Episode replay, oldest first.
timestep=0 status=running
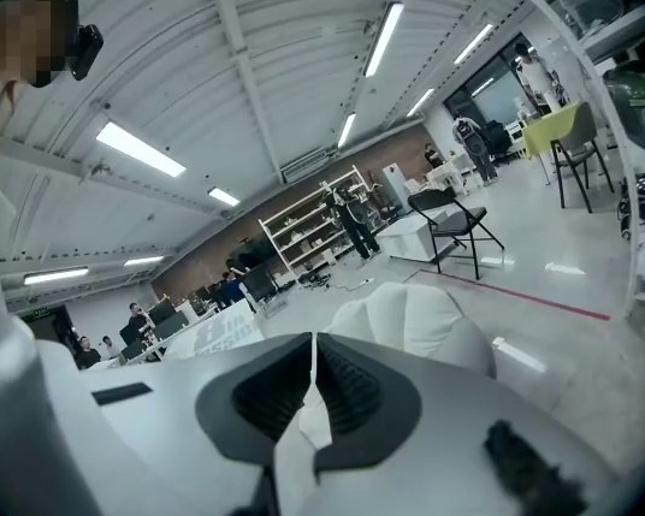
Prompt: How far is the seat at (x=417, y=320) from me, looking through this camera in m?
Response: around 0.66 m

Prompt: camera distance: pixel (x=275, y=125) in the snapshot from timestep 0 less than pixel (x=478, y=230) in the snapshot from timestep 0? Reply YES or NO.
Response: NO

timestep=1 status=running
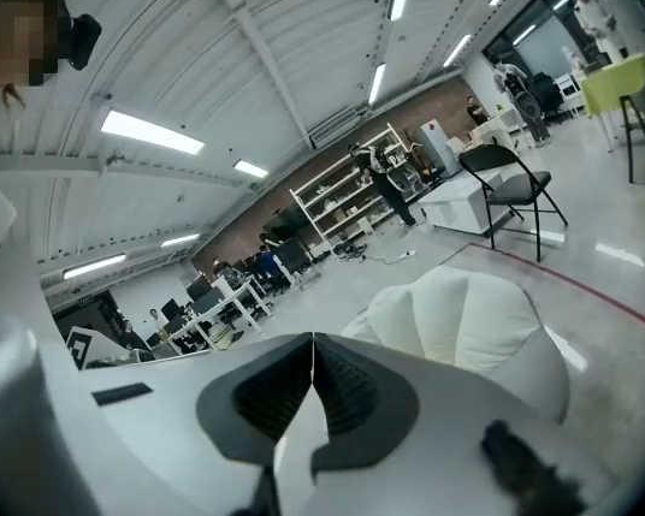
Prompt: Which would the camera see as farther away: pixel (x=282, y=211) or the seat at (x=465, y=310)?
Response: pixel (x=282, y=211)

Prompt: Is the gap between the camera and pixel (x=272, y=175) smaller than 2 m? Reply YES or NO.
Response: NO

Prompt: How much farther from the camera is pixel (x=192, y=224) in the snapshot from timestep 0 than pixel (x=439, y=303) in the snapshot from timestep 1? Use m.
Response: 3.71 m

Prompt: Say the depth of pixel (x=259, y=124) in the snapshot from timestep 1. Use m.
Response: around 2.66 m

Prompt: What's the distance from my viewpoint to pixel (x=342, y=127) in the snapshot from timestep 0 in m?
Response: around 3.69 m

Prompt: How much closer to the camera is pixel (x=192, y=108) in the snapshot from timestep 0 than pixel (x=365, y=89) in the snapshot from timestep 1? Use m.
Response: 1.84 m

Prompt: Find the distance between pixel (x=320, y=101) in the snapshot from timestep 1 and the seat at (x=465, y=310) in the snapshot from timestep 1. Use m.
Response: around 4.22 m

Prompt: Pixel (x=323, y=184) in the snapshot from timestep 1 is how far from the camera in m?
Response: around 4.57 m

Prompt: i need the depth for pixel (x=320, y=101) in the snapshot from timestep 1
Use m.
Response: around 2.98 m

